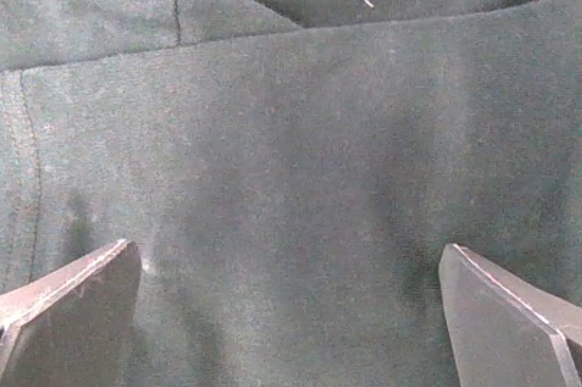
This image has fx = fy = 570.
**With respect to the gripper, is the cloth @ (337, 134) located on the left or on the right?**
right

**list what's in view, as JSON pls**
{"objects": ["dark grey fabric with stitched seams", "left gripper finger", "right gripper finger"]}

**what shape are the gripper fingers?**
They're flat and wedge-like, with straight edges and a narrowed tip.

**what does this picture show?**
A close-up of dark grey-green fabric with stitched seams, with two gripper fingers reaching in from the lower corners.

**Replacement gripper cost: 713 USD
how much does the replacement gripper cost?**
The replacement gripper costs 713 USD.

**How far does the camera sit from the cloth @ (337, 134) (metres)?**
0.147 m

